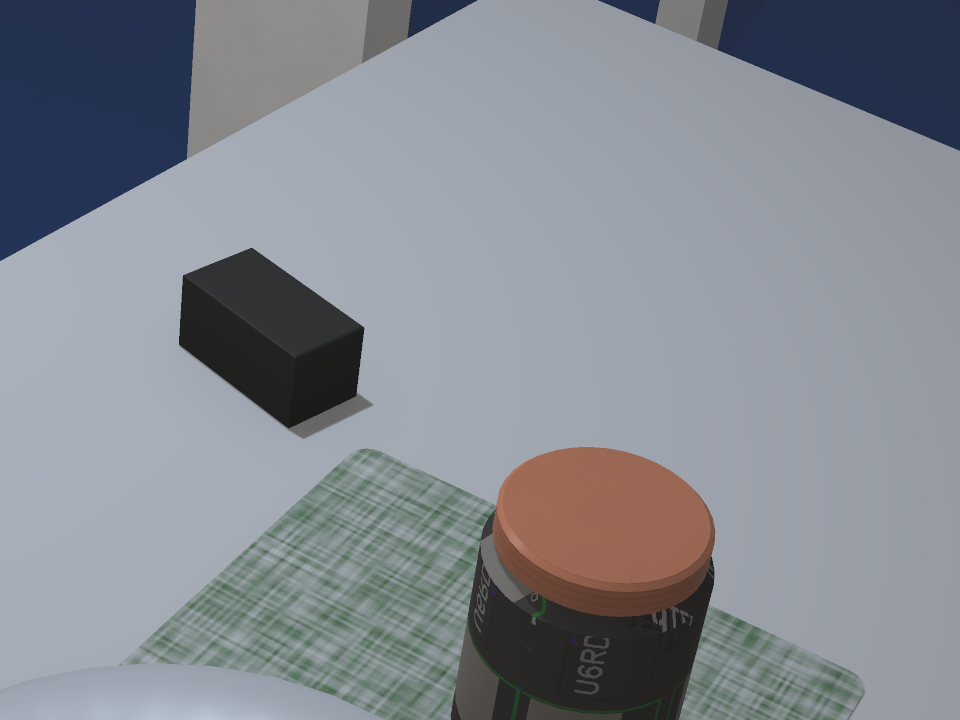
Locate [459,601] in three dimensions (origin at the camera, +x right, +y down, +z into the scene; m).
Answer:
(-0.008, 0.096, 0.855)

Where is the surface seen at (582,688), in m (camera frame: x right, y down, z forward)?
(0.035, 0.111, 0.728)

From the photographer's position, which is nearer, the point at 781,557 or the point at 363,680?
the point at 363,680

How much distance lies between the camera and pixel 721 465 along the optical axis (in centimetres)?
95.0

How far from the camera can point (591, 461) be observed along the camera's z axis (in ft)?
2.49

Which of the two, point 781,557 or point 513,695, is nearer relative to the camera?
point 513,695

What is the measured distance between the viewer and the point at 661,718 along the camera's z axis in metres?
0.75

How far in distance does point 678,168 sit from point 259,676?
0.47 metres

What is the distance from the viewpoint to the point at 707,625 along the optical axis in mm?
862

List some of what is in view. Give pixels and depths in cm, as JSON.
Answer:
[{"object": "jar", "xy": [587, 592], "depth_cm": 70.8}]

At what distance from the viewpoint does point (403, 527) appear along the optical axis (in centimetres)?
88.7

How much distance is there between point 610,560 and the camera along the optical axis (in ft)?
2.35

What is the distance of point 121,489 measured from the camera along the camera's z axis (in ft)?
2.90

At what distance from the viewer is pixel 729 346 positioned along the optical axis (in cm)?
102.7

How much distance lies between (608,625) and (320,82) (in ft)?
4.50

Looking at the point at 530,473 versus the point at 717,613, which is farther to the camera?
the point at 717,613

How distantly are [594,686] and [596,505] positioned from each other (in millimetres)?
61

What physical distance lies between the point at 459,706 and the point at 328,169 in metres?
0.41
